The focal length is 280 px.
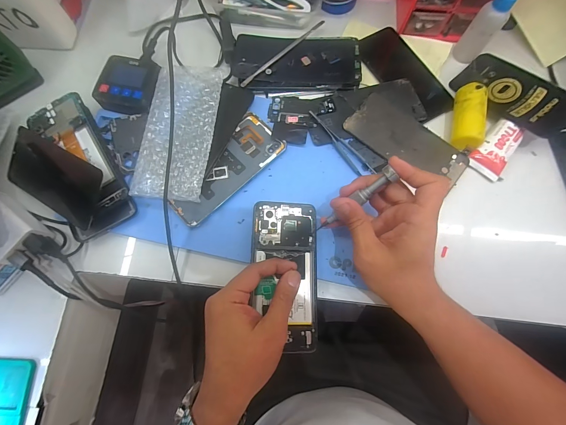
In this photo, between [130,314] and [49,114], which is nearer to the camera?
[49,114]

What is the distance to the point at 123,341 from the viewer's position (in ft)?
3.297

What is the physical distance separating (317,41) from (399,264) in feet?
1.078

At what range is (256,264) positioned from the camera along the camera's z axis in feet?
0.922

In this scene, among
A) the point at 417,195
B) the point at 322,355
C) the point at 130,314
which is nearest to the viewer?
the point at 417,195

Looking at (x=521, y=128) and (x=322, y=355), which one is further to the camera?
(x=322, y=355)

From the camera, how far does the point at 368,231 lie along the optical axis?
27.0 cm

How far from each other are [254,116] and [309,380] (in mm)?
402

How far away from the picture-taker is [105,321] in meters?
0.388

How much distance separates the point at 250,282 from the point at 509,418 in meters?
0.274

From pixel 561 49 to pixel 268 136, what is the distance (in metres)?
0.437

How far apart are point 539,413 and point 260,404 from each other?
1.083 feet

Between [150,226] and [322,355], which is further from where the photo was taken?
[322,355]

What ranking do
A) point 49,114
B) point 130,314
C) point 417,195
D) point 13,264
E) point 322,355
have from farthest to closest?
point 130,314
point 322,355
point 49,114
point 13,264
point 417,195

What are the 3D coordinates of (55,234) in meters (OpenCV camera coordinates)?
(-0.270, 0.026, 0.332)

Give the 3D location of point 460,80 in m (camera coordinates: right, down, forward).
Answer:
(0.250, -0.186, 0.393)

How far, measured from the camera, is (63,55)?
40.6 cm

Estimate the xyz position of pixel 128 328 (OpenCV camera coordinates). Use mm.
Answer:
(-564, 425, 1020)

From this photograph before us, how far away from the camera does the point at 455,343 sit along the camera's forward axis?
254 mm

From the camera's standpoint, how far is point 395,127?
1.197 feet

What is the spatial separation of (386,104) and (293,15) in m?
0.194

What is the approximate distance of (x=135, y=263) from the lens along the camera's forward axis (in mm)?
806

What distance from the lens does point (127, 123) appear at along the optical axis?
13.67 inches
